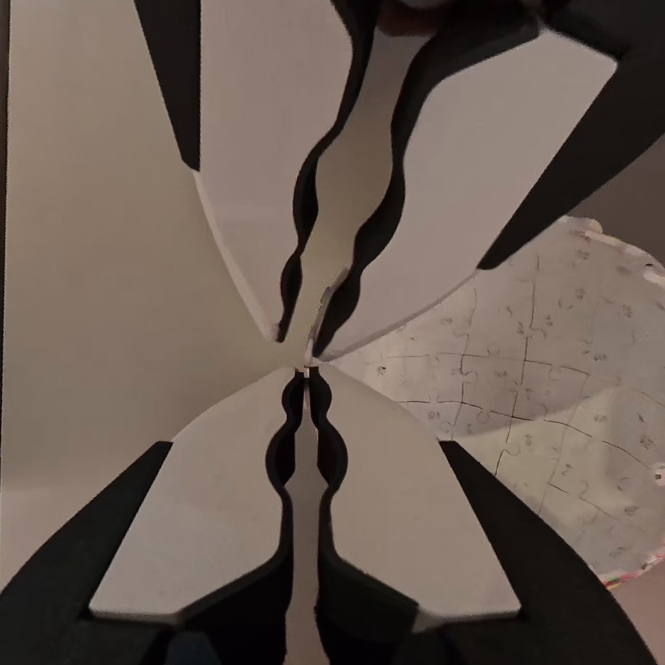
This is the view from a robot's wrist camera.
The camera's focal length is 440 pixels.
The z-distance from the camera to the point at (133, 369) is 10.8 in.
From where the picture was taken, the half-built puzzle ball seen at (585, 419) is about 5.8 in away.
The range from the camera to the point at (159, 11) is 3.2 in.
The camera depth at the point at (68, 293) is 11.6 in.
The camera is separated from the point at (306, 322) by 10.1 in.
Looking through the camera, the point at (312, 149) is about 3.7 in away.
The z-distance from the camera to the point at (636, 128) is 3.2 in.
As the crow flies, the point at (133, 369) to the half-built puzzle ball seen at (585, 419) is 9.6 in.
